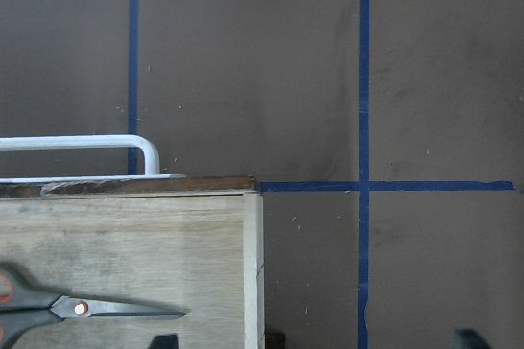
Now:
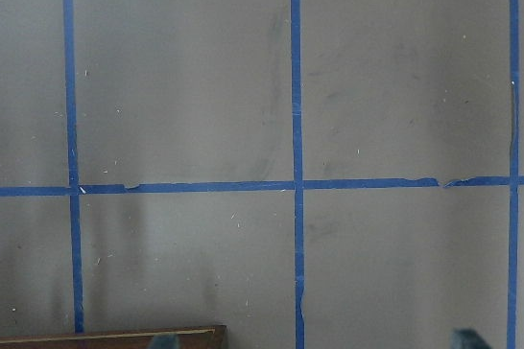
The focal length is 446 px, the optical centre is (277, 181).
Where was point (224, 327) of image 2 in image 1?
[283, 335]
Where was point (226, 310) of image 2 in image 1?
[284, 316]
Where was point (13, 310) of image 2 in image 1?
hidden
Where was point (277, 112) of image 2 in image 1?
[343, 110]
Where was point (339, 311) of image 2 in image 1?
[405, 322]
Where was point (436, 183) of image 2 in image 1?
[511, 187]
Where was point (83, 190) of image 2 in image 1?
hidden
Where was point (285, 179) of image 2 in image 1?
[350, 180]
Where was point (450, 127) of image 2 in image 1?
out of view
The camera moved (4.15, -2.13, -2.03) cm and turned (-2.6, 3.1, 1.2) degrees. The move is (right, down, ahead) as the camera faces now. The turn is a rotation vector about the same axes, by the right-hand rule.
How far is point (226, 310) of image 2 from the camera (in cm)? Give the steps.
Same point in image 1: (284, 316)
Lens distortion: small
With the camera's turn undone = (284, 316) rotated by (2.6, -3.1, -1.2) degrees = (263, 294)
Shift in x = 263 - 226 = 37 px
Pixels from centre = 263 - 277 = -14 px
Depth = (focal length · move right - pixels from centre · move ahead) / shift = (446 · 4.15 - (-14) · (-2.03)) / 37 = (1850.9 - 28.42) / 37 = 1822.48 / 37 = 49.3 cm
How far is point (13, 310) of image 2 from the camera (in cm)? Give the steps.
Same point in image 1: hidden, so can't triangulate
Depth by eye ≈ 49.1 cm
